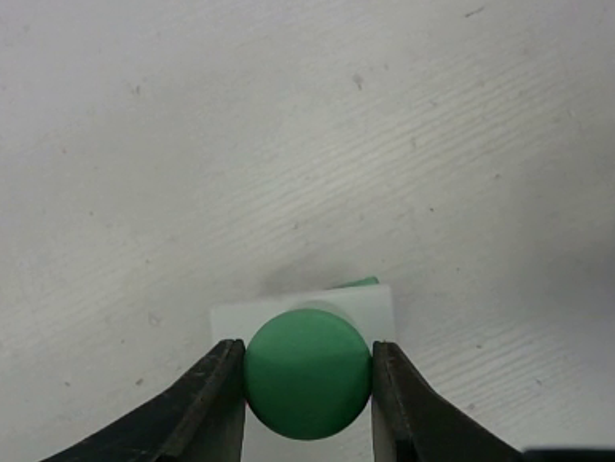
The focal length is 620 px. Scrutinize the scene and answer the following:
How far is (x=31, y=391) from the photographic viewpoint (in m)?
0.285

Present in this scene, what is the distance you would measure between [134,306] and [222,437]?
0.187 metres

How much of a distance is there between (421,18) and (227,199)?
0.124 m

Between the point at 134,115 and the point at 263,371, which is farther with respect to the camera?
the point at 134,115

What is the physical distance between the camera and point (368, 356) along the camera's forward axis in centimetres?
13.2

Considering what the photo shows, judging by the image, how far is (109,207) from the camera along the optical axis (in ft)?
0.957

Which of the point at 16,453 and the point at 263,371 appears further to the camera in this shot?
the point at 16,453

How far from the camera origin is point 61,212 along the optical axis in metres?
0.292

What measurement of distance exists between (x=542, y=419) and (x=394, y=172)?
0.134 meters

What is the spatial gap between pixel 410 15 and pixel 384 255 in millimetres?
113

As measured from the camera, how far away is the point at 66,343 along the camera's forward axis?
0.286 metres

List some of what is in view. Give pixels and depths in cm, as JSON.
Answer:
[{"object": "pale block", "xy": [235, 325], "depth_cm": 19.6}, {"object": "green round-ended block", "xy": [309, 376], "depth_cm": 13.0}]

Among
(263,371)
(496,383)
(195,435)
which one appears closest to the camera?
(195,435)

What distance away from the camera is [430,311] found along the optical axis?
28.2cm

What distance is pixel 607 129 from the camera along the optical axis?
29.0 cm

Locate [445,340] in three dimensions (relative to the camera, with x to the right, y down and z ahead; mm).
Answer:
(64, 50, 281)

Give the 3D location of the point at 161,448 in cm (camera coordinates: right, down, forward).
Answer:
(-1.9, 2.9, 8.2)

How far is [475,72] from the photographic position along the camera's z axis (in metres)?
0.294
